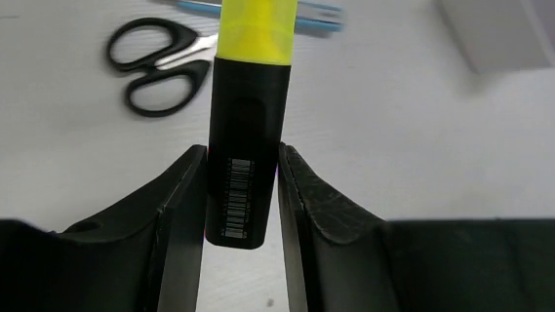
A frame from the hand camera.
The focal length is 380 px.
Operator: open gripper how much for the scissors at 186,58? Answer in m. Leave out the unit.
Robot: 0.064
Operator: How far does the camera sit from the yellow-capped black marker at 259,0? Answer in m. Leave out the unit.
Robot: 0.126
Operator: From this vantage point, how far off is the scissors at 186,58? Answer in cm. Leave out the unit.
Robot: 25.7
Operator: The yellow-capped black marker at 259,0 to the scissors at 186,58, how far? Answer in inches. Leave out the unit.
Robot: 5.5
